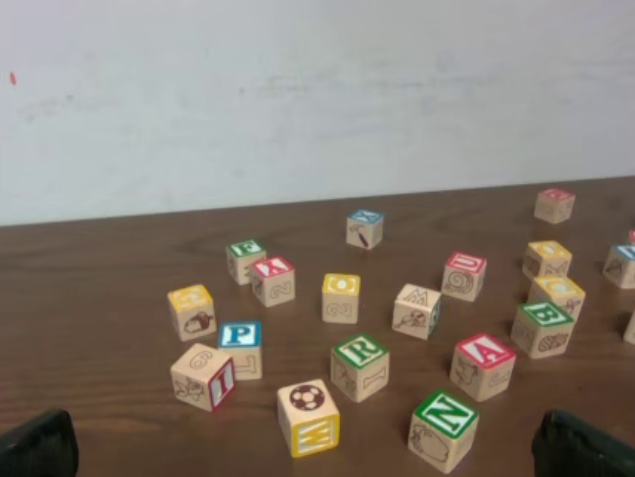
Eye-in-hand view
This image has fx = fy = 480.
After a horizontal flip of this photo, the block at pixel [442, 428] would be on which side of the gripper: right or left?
left
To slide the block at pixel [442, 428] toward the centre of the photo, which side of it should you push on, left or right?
right
